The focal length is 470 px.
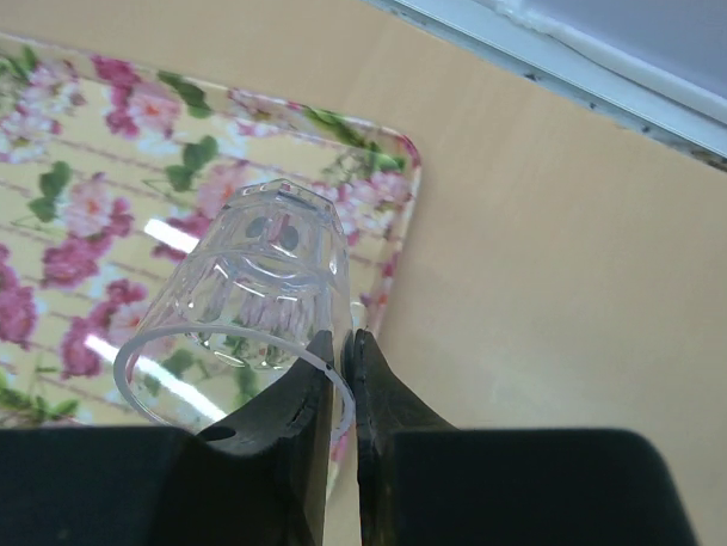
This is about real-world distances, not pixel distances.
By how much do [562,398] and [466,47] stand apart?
20.8 cm

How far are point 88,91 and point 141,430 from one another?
1.019 ft

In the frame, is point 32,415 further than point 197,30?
No

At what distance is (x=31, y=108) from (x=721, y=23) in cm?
37.4

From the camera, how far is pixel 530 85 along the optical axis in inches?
10.42

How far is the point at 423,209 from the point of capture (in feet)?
0.859

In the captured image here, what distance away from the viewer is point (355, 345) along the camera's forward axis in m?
0.126

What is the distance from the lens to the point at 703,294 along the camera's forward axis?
0.810 feet

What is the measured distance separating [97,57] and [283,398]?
270 mm

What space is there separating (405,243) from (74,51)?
0.222 meters

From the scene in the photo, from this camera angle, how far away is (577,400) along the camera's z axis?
0.806 feet

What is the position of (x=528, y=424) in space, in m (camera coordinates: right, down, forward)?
(0.087, 0.080, 0.246)

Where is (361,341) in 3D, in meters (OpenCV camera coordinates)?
(-0.001, 0.019, 0.130)

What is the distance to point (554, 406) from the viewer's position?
24.6 cm

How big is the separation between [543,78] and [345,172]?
12.9 cm

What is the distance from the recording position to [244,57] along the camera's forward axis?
279 millimetres

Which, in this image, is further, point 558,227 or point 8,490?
point 558,227

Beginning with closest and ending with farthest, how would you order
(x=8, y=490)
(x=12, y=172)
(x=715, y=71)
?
1. (x=8, y=490)
2. (x=715, y=71)
3. (x=12, y=172)

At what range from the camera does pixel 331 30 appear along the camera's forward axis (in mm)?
277

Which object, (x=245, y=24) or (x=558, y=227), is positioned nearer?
(x=558, y=227)

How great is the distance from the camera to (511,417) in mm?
247

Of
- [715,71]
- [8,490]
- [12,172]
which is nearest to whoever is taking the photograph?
[8,490]

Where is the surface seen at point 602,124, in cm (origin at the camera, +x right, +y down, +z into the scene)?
(13.1, -8.1, 26.0)
